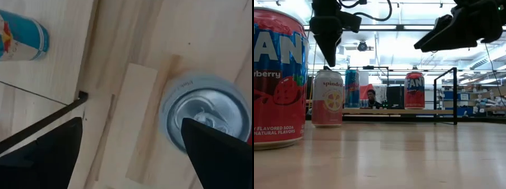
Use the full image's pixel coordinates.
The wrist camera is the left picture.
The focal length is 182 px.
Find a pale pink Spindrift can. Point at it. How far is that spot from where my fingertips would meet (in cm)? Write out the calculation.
Where the fingertips would meet: at (134, 127), depth ≈ 11.0 cm
Pale pink Spindrift can: at (205, 113), depth ≈ 12.6 cm
Forward = object depth - fingertip depth = 12.6 - 11.0 = 1.6 cm
Right of the fingertips ≈ 5.1 cm
Down from the fingertips ≈ -0.7 cm
Straight-line distance = √(forward² + right² + down²) = √(1.6² + 5.1² + (-0.7)²) = 5.4 cm
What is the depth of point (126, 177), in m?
0.29
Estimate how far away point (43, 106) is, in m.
0.31
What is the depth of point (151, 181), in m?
0.28
